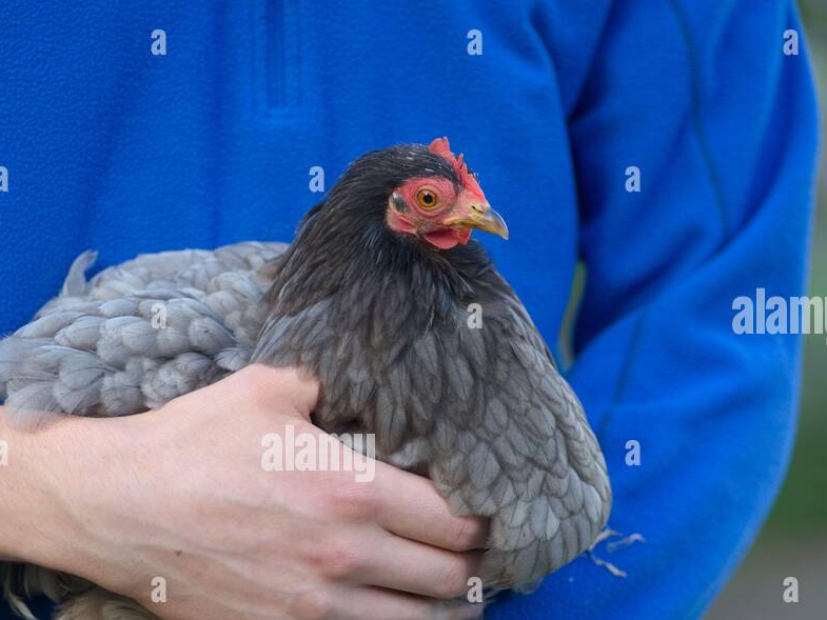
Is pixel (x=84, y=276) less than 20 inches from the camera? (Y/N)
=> N
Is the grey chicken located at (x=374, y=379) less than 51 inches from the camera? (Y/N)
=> Y
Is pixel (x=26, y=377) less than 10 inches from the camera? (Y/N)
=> N
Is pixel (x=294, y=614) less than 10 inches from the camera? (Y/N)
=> N
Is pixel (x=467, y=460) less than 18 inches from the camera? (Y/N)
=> N
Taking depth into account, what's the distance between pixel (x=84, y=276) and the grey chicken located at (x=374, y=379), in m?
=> Around 0.130 metres, point to point.
